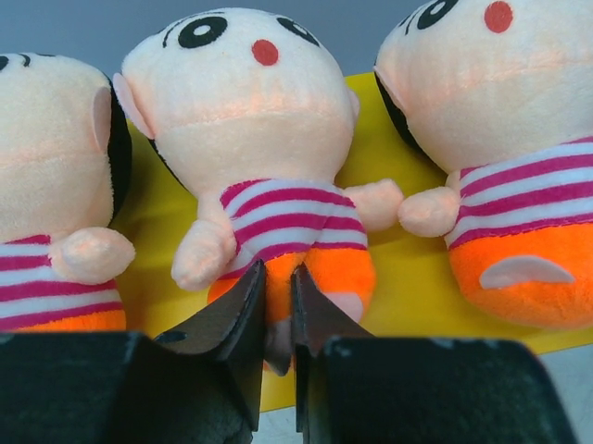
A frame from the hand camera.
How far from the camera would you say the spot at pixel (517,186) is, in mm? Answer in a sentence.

The z-distance from the camera to the spot at pixel (517,186) is 146 mm.

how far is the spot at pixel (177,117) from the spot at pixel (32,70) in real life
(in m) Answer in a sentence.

The distance from the spot at pixel (32,70) to the spot at pixel (177,117) is 0.068 m.

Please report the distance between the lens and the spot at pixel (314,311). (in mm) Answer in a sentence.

Along the camera's viewing axis, the spot at pixel (314,311) is 91 mm out.

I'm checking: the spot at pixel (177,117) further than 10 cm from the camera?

yes

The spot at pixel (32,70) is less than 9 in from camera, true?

yes

